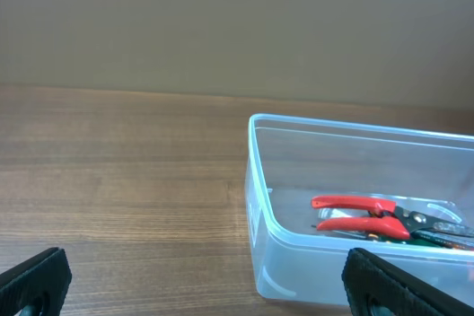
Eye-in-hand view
lateral correction for the red pliers:
right by 8.1 inches
fingertip plane to the red pliers:
7.1 inches
